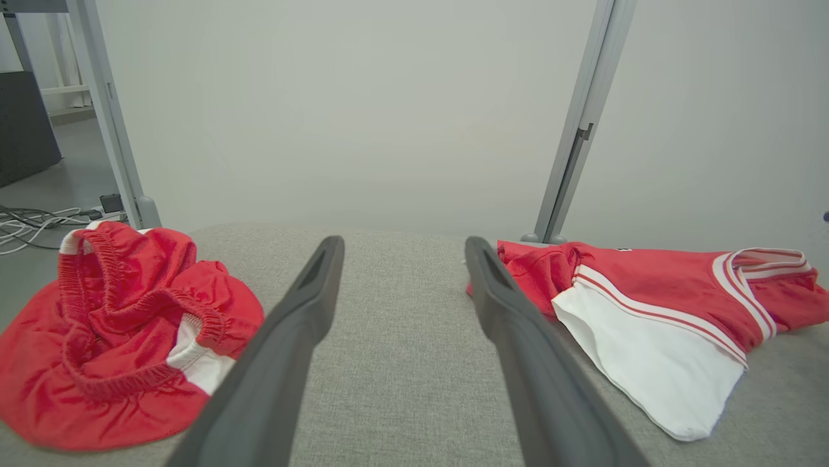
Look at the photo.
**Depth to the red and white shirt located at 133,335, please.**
23.2 centimeters

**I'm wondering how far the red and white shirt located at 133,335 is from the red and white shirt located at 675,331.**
44.5 centimeters

